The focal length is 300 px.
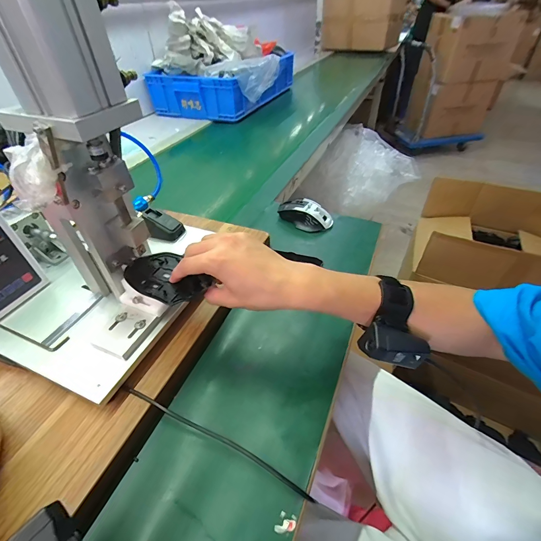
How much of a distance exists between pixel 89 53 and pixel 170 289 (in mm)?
232

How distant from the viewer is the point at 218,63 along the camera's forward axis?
1.074 meters

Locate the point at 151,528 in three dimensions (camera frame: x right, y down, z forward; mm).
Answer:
(-108, 235, 276)

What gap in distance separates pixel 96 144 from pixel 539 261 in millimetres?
1055

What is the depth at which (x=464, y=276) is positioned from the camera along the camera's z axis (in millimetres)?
955

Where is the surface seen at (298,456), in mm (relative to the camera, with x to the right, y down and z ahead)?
(29, 192, 314)

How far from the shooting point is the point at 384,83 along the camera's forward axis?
224.9cm

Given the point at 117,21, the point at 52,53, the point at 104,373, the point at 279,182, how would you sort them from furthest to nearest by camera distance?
1. the point at 279,182
2. the point at 117,21
3. the point at 104,373
4. the point at 52,53

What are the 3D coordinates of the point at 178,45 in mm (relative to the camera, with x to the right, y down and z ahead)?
(-324, -792, 1069)

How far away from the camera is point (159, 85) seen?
1.119 metres

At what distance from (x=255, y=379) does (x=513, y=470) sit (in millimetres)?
356

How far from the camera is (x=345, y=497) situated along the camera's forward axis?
0.766 metres

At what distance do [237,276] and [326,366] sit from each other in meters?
0.173

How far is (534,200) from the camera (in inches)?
44.91

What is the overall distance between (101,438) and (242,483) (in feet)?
0.491

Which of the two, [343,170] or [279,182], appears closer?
[343,170]

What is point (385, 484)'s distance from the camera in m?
0.431

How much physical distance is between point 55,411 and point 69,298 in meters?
0.153

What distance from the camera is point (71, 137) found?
0.793 ft

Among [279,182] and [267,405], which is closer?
[267,405]

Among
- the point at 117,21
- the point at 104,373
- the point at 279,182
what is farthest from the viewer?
the point at 279,182

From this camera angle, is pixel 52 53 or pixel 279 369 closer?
pixel 52 53

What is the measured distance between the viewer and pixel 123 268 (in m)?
0.388
